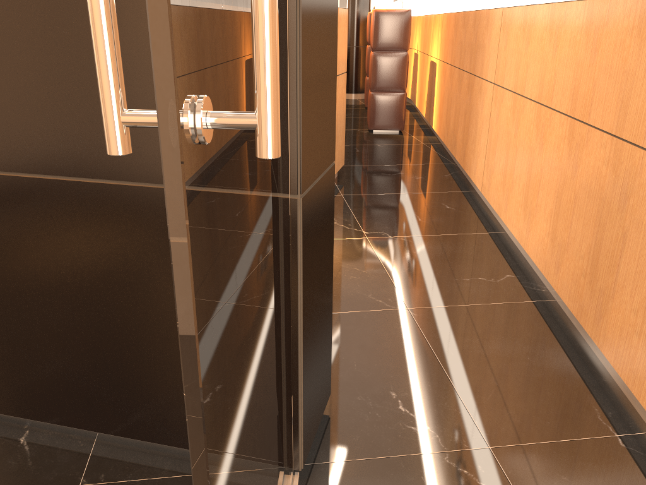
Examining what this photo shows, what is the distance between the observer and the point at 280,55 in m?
1.14

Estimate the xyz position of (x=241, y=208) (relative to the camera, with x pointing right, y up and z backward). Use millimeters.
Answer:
(-112, 47, -771)

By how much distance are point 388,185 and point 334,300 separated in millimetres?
2280

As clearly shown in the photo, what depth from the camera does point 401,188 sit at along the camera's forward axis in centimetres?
487

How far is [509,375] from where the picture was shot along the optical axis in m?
2.30

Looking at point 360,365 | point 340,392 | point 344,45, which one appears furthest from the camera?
point 344,45

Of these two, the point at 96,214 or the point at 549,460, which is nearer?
the point at 96,214

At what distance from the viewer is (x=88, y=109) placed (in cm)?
145

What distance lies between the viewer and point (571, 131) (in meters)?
2.65

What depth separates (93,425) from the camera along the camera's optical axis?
1.87 metres

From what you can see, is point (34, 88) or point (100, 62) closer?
point (100, 62)

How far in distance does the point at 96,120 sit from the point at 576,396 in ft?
6.42

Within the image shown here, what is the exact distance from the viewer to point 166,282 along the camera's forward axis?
62.6 inches

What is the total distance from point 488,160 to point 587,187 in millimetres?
1794

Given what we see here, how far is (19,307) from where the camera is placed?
1.75m

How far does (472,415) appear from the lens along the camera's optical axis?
2059mm

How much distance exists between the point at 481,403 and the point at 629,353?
1.85ft

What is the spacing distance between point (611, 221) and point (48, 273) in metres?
2.05

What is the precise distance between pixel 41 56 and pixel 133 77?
0.26m

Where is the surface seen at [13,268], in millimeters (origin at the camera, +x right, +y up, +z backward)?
(-943, -78, -1704)

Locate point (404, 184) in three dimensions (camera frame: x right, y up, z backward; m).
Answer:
(0.72, 0.52, -4.99)

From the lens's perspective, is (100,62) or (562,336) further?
(562,336)

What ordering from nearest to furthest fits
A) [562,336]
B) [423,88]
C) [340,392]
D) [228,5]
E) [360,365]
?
[228,5] < [340,392] < [360,365] < [562,336] < [423,88]
